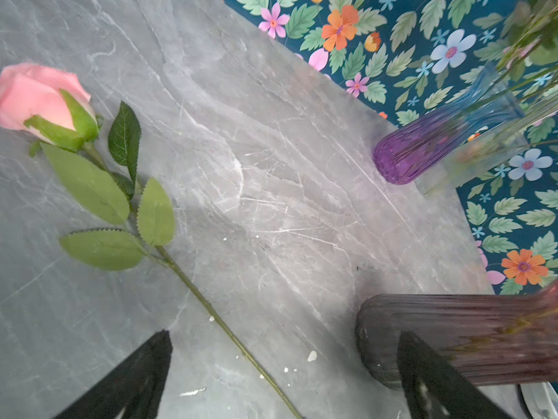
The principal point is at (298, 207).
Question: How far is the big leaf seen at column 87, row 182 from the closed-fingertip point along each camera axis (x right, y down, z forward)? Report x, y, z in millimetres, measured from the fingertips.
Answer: (-150, -72, 82)

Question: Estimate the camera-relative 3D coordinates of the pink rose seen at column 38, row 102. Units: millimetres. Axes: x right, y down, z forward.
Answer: (-178, -74, 167)

